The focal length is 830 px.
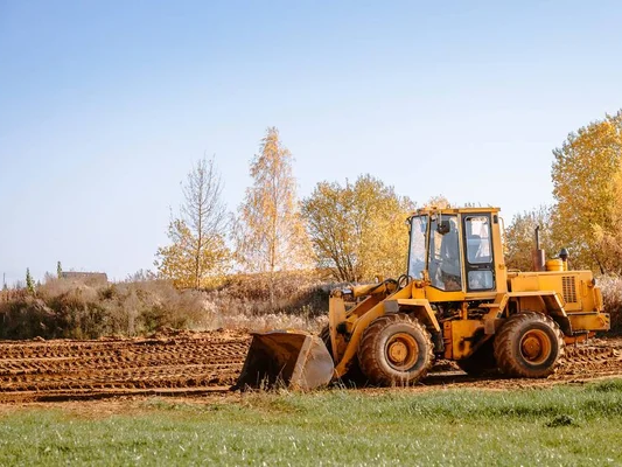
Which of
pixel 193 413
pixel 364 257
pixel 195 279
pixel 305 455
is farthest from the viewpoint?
pixel 364 257

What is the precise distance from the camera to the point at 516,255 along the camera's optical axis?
146 ft

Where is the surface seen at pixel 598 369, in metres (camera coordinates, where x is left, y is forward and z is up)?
(-5.71, 16.53, -2.70)

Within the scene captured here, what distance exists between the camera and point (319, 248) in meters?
43.9

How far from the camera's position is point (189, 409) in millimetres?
12767

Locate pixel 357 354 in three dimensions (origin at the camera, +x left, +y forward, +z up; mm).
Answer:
(-805, 14348, -2082)

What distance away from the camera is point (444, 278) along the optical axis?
14949 millimetres

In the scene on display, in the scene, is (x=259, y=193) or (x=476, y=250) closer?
(x=476, y=250)

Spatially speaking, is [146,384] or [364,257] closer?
[146,384]

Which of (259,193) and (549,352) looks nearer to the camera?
(549,352)

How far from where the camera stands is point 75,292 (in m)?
26.9

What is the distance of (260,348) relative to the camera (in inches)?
583

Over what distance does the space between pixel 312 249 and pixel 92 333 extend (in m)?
14.7

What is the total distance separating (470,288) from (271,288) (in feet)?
67.9

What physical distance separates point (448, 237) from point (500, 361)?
8.03 feet

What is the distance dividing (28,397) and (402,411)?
715 cm

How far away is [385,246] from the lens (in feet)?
141

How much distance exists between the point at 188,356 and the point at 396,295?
23.7ft

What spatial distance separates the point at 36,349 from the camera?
21.8m

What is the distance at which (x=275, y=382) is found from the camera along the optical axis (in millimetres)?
14073

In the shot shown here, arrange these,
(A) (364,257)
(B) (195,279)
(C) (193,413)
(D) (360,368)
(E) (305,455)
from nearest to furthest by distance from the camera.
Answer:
(E) (305,455)
(C) (193,413)
(D) (360,368)
(B) (195,279)
(A) (364,257)

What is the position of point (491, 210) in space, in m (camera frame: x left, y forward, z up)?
(-3.28, 15.08, 0.41)

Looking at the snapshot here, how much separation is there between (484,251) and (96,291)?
1583cm
